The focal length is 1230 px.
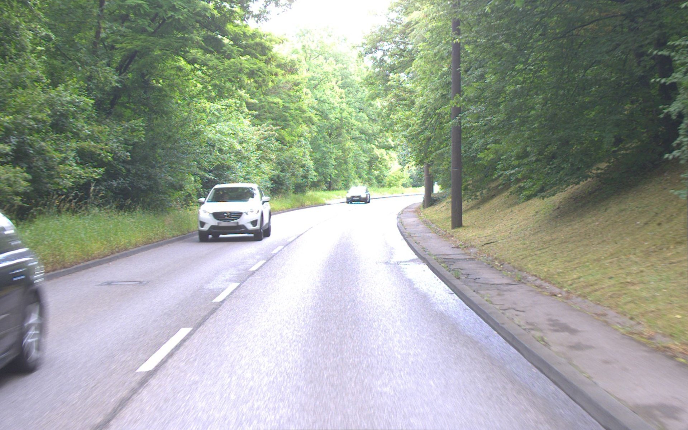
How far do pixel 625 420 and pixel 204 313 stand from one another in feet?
26.3

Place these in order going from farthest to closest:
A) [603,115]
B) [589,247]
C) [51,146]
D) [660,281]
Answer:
[603,115] > [51,146] > [589,247] > [660,281]

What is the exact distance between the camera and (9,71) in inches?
1126

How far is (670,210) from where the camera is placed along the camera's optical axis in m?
20.3

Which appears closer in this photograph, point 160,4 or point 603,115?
point 603,115

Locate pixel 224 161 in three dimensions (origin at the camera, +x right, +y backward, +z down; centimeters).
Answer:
(-525, -5502, -218)

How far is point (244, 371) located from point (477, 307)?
5.79m

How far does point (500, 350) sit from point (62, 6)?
26.2 metres

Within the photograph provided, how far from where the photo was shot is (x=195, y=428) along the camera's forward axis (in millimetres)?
7850

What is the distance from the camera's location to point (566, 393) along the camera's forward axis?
9.25 meters

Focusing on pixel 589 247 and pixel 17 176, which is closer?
pixel 589 247

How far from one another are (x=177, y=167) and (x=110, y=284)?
66.6 ft

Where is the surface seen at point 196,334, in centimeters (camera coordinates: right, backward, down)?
(-152, -1282, 128)

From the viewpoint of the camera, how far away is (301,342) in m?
12.2

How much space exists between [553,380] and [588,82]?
21054 mm

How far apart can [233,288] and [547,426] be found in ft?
35.9

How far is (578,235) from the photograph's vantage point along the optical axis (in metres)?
23.1

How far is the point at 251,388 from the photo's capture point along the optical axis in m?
9.43

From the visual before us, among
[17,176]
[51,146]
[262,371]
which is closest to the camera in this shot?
[262,371]

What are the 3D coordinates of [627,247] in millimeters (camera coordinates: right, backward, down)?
(4364, -18768, 557)

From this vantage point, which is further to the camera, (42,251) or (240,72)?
(240,72)

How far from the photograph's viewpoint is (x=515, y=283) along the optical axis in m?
17.7

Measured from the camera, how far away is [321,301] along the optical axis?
16.6m
